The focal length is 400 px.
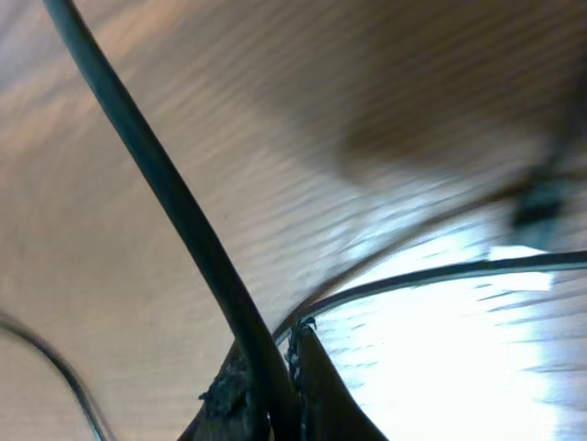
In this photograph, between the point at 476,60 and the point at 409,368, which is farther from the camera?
the point at 409,368

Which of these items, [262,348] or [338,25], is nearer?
[262,348]

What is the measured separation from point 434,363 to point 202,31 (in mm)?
150

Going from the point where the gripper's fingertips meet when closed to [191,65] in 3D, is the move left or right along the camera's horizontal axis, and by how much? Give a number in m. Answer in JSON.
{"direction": "left", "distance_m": 0.032}

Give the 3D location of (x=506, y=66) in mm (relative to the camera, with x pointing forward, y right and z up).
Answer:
(117, 61, 44)

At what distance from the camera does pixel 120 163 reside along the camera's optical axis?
0.17 meters

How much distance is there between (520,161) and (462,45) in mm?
38

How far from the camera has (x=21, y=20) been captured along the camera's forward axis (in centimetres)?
16.9

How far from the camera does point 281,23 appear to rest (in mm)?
133

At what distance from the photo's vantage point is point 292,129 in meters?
0.14

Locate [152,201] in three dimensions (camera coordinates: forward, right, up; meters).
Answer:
(0.174, -0.064, 0.009)

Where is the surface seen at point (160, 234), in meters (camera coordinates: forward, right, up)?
(0.178, -0.061, -0.006)

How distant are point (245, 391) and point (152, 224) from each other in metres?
0.13

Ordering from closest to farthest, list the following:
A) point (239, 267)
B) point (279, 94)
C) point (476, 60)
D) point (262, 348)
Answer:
point (262, 348)
point (476, 60)
point (279, 94)
point (239, 267)

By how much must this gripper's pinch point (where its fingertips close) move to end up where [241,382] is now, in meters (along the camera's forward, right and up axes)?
(-0.024, -0.002, 0.005)

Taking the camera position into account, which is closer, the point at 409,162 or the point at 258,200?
the point at 409,162

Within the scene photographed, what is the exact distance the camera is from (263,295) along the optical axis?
0.555ft

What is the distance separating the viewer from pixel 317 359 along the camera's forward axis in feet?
0.25

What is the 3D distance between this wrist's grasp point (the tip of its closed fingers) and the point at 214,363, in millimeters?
107

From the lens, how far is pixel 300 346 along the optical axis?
0.08 m

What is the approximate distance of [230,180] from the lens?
0.16m

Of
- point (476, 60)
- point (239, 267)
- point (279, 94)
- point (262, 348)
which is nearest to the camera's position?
point (262, 348)

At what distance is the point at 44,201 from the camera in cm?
19.8

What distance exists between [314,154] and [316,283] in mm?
51

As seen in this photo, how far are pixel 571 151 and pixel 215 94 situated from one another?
116mm

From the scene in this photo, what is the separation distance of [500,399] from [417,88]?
0.372 feet

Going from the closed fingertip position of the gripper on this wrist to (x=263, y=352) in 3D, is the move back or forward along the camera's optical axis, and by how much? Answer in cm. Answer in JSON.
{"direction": "back", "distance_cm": 2.0}
